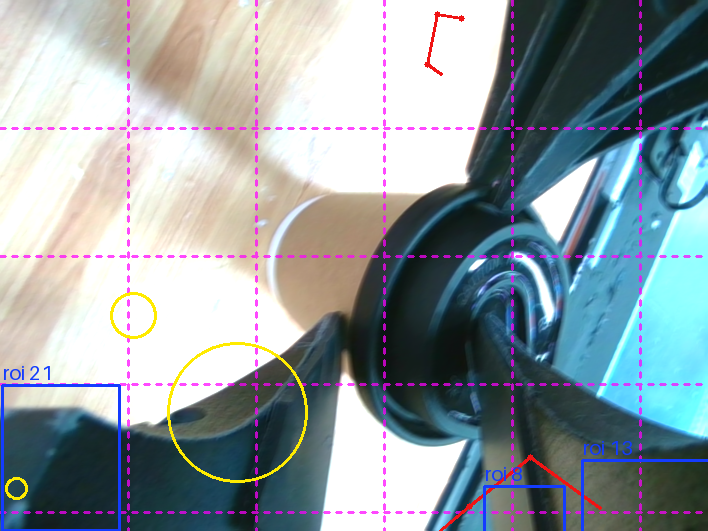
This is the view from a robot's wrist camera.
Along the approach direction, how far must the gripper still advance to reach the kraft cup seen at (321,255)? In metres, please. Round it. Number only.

0.03

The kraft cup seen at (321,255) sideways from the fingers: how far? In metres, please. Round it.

left by 0.03

